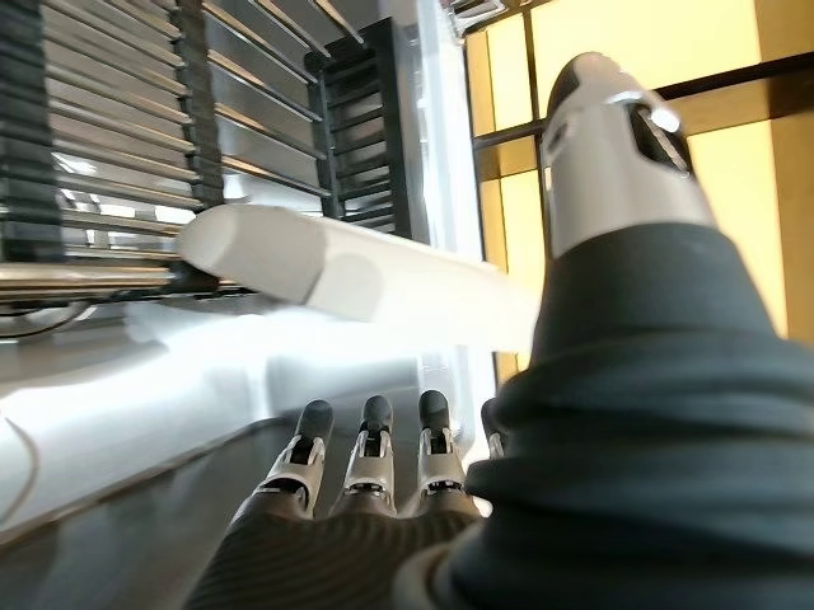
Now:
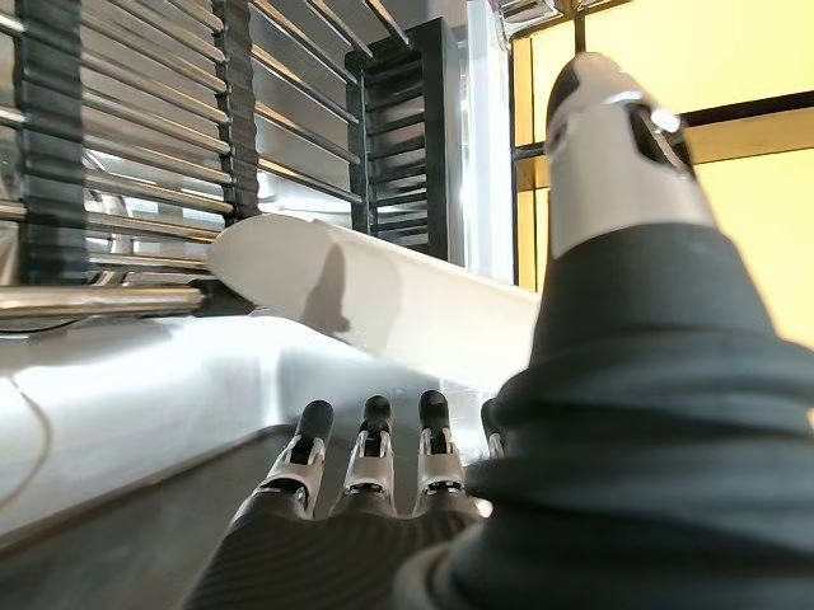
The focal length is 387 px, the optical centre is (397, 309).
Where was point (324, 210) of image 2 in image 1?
[295, 205]
